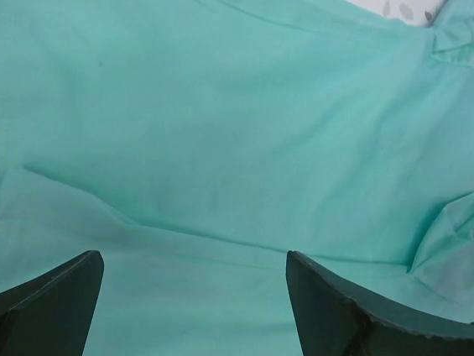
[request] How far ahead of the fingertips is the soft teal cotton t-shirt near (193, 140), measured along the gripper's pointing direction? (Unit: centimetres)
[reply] 11.5 cm.
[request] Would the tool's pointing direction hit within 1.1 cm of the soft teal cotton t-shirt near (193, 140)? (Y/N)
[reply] N.
